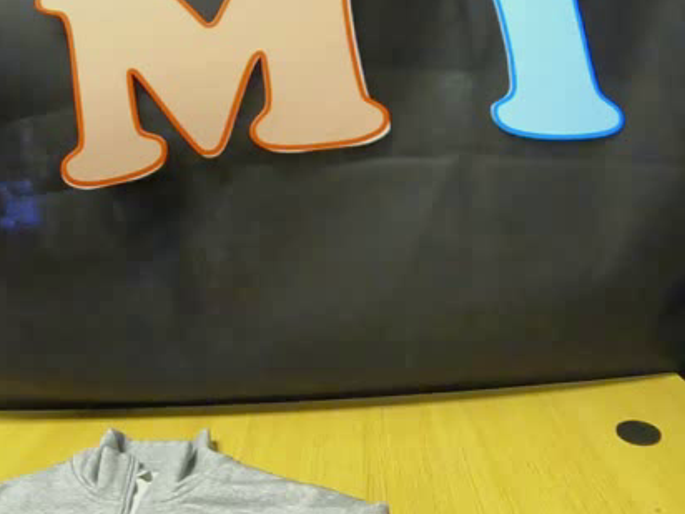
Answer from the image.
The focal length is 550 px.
Query: which is nearer, point (311, 493) or point (521, 133)
Result: Point (311, 493).
Query: how far point (521, 133) from point (268, 438)
In cm, please.
Result: 51.0 cm.
Query: Depth reading at point (173, 405) (cm)?
Result: 67.5 cm.
Query: How much is the distance from point (205, 366) to point (82, 413) (cm)?
Result: 21.5 cm.
Query: distance from camera to point (82, 413) (cm)?
Result: 66.6 cm.
Query: Is the camera more than 100 cm away from point (268, 438)?
Result: No.
